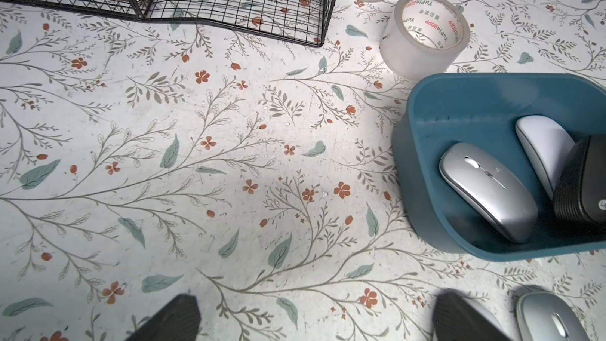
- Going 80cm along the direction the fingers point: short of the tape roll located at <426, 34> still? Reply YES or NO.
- NO
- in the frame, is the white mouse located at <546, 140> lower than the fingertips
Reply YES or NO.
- NO.
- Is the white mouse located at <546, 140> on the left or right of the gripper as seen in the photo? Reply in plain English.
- Relative to the gripper, the white mouse located at <546, 140> is on the right.
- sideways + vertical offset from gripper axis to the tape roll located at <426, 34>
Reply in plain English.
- The alignment correction needed for the tape roll located at <426, 34> in the end effector's frame is 16.0cm right and 7.8cm up.
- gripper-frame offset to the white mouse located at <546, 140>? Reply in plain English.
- In the gripper's own frame, the offset from the fingertips to the white mouse located at <546, 140> is 26.7cm right, 2.1cm down and 20.4cm forward.
